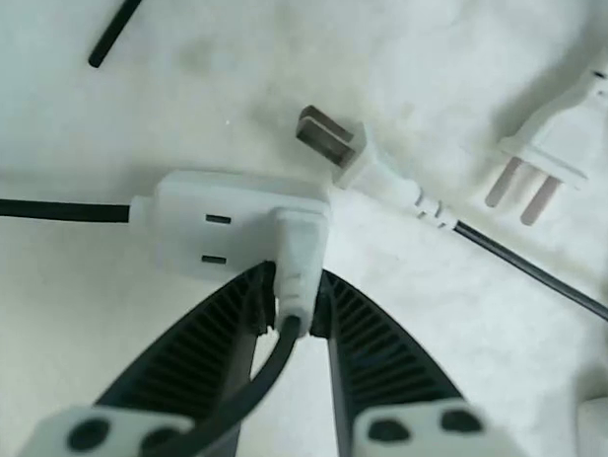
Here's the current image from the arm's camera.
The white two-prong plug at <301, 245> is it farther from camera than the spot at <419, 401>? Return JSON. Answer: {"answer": true}
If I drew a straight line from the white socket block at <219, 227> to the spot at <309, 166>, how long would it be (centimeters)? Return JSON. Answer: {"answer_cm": 3.2}
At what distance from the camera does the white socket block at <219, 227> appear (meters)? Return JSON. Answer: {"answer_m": 0.126}
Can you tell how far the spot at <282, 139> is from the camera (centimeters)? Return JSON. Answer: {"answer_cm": 12.8}
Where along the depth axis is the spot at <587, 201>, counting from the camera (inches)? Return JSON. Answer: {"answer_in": 5.2}
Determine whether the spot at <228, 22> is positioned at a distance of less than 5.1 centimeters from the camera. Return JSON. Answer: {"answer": false}
